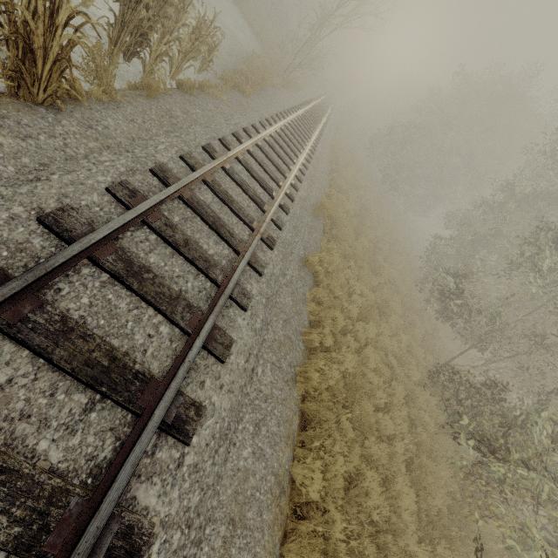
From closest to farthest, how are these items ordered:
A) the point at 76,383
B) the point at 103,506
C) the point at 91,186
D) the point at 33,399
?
the point at 103,506, the point at 33,399, the point at 76,383, the point at 91,186

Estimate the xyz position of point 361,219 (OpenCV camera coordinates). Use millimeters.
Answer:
(4499, -3261, 15234)

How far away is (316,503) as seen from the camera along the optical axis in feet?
13.3

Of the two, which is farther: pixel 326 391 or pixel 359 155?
pixel 359 155

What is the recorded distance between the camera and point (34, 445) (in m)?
1.99

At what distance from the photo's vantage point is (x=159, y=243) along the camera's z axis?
3797 mm

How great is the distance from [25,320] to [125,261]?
113 cm

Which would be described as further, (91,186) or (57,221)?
(91,186)

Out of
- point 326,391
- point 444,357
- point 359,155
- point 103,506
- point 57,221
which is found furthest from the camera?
point 359,155

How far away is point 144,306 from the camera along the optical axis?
10.3 feet

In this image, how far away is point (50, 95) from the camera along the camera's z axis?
375 cm

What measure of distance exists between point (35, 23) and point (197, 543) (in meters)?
5.99

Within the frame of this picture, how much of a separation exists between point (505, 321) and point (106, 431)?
1296 centimetres

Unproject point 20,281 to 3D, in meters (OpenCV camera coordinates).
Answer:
(-2.06, 0.02, 2.22)

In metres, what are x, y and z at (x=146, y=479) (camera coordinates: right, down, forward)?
(-1.12, 1.70, 2.37)

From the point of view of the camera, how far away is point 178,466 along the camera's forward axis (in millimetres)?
2586

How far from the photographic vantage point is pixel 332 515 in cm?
394

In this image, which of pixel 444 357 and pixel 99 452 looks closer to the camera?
pixel 99 452

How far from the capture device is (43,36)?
11.1ft

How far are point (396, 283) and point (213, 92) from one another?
37.7 ft

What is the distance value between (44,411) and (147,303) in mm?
1324

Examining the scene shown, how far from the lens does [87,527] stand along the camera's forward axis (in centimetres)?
182
